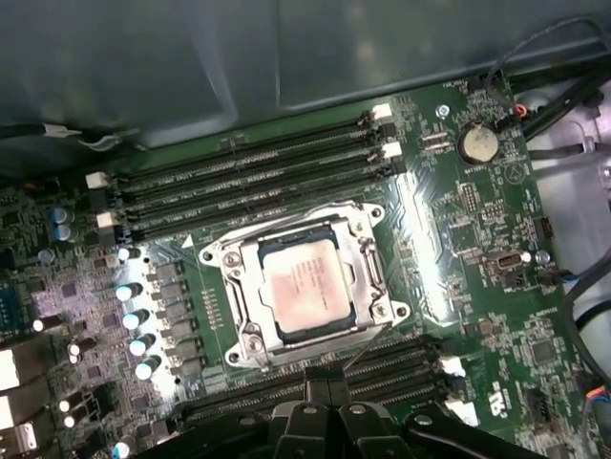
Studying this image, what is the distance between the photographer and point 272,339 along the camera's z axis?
19.8cm

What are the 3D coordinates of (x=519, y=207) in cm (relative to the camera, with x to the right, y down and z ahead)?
(12.4, -1.5, 21.6)

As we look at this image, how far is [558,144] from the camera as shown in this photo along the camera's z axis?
0.237 m

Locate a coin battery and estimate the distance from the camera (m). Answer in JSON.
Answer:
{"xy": [476, 144], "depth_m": 0.209}

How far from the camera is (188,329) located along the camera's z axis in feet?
0.638

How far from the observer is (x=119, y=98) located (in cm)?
15.0

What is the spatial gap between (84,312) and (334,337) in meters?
0.133

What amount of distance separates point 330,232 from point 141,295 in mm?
106

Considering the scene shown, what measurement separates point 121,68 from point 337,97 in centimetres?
11.1

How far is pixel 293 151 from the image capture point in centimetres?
20.7

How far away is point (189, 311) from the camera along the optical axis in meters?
0.202

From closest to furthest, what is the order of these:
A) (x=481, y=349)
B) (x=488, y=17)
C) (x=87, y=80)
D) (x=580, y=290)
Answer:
(x=87, y=80) < (x=488, y=17) < (x=580, y=290) < (x=481, y=349)

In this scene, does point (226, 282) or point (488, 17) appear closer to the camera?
point (488, 17)

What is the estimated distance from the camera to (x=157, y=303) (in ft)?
0.659

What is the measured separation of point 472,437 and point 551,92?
0.231 meters

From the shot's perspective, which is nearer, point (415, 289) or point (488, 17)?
point (488, 17)

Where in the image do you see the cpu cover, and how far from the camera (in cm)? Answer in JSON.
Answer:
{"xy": [366, 273], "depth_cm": 20.3}

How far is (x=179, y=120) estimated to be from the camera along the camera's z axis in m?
0.186

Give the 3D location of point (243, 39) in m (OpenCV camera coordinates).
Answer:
(-0.020, -0.066, 0.128)

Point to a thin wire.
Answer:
(367, 347)
